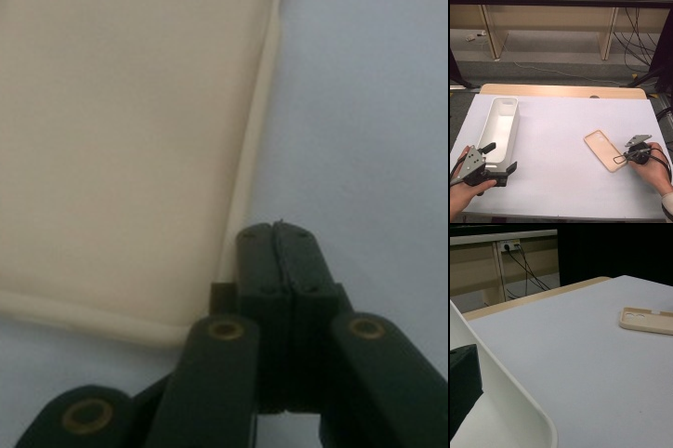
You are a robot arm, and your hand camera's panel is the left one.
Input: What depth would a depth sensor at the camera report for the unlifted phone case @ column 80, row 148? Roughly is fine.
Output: 10cm
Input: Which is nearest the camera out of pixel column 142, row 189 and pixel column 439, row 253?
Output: pixel column 142, row 189
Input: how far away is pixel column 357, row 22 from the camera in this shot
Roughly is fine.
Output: 14cm
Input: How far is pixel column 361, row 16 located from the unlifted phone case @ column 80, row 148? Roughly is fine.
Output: 10cm
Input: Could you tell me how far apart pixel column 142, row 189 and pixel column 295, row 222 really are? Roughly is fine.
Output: 5cm
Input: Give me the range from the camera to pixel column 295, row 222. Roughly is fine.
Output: 12cm
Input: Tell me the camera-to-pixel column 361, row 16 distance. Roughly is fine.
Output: 14cm
